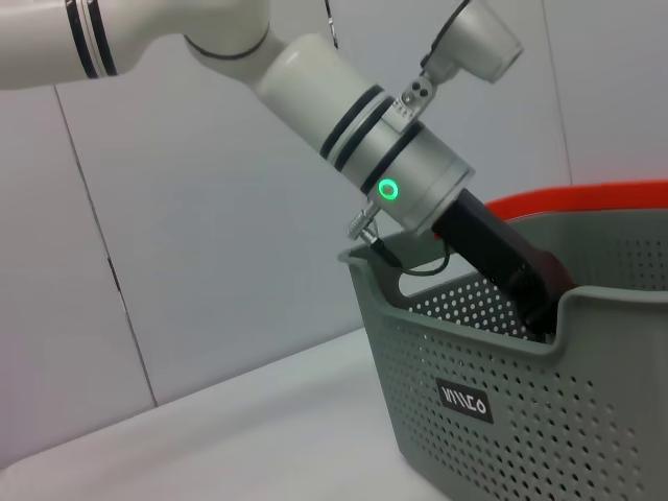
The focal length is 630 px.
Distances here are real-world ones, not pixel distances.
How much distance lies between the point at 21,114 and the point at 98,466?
0.439 meters

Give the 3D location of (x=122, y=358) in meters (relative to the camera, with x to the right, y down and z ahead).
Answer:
(-0.296, 0.145, 0.863)

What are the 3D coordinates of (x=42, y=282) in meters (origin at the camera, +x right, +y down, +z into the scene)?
(-0.384, 0.039, 0.822)

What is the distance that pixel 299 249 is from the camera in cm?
93.9

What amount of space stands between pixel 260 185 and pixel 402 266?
36.8 centimetres

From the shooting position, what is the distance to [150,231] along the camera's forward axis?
862 mm

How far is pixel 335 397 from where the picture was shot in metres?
0.751

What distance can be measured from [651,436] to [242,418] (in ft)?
1.756

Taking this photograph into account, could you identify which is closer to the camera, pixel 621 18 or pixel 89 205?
pixel 621 18

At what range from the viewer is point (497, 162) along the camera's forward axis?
29.41 inches

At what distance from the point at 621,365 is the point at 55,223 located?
0.724 meters

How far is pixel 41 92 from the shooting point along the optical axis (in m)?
0.804

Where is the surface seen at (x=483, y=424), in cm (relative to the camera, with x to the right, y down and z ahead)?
(9.5, 11.5, 42.2)

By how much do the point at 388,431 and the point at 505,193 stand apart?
1.018 feet

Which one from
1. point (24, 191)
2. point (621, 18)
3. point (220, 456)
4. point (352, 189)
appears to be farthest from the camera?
point (352, 189)

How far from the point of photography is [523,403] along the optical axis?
380 millimetres

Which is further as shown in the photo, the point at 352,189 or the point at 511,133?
the point at 352,189

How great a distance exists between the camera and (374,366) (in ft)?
2.662

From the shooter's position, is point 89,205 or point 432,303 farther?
point 89,205

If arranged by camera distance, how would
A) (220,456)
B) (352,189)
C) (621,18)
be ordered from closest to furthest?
(621,18) < (220,456) < (352,189)

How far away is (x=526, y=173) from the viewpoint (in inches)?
28.04

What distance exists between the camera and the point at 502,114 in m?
0.722

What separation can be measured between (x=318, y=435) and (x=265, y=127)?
17.69 inches
